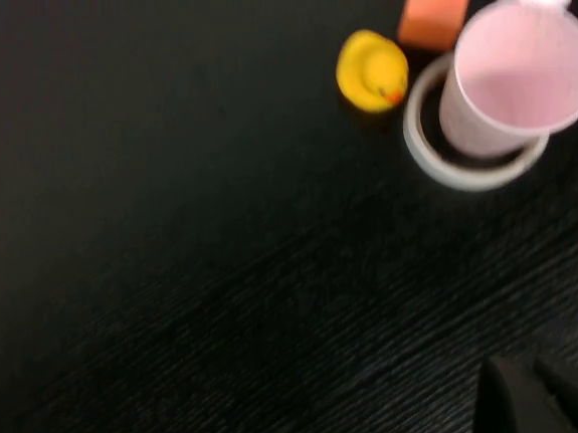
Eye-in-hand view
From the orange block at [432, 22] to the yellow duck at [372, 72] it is 6 centimetres.
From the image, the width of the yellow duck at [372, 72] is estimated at 5 centimetres.
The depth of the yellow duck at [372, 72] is 42 centimetres.
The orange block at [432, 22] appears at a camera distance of 43 centimetres.
